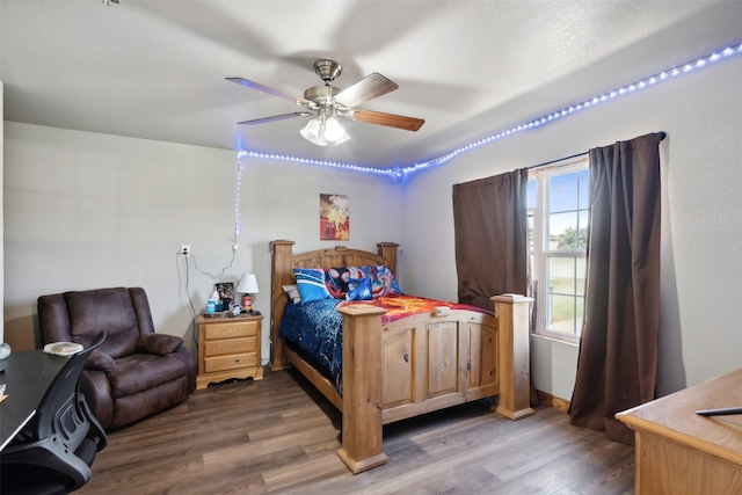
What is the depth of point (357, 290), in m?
3.695
